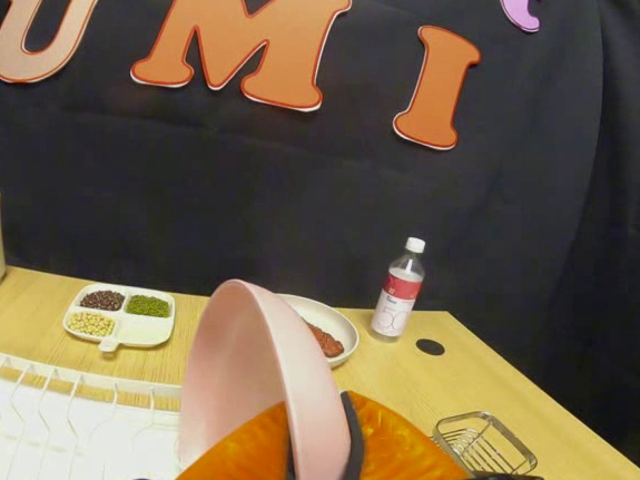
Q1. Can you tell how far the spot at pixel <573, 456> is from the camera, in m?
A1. 0.280 metres.

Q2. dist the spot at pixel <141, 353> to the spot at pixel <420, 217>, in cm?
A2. 56.2 centimetres.

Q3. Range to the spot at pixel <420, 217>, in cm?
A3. 70.3 centimetres.

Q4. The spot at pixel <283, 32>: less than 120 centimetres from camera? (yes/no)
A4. Yes.

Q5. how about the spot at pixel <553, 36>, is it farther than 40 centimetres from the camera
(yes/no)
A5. Yes.

